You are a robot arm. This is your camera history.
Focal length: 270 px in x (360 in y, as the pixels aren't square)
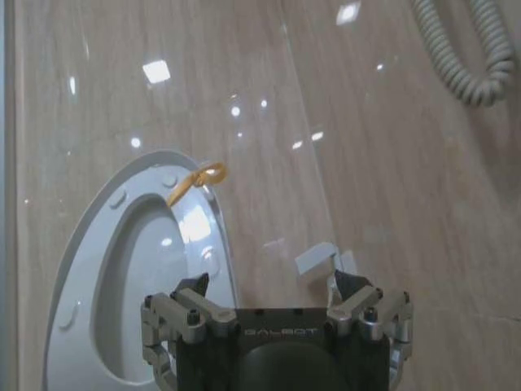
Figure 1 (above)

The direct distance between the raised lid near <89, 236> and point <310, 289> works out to 23.8 in.
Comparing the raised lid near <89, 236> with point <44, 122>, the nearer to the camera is the raised lid near <89, 236>.
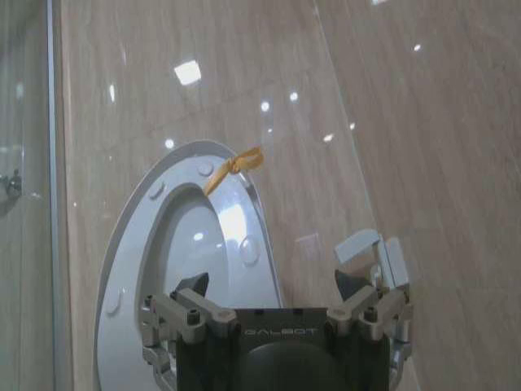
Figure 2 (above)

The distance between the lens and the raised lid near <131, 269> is 22.6 in.
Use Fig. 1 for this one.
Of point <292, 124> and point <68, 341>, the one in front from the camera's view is point <68, 341>.
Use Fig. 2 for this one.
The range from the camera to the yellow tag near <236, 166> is 23.4 in.
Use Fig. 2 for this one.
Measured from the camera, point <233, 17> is 39.6 in away.
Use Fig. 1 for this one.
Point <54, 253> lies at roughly 34.7 in from the camera.
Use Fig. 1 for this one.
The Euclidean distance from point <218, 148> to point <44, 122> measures 26.2 in.
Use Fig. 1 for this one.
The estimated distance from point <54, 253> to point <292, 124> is 34.5 in.
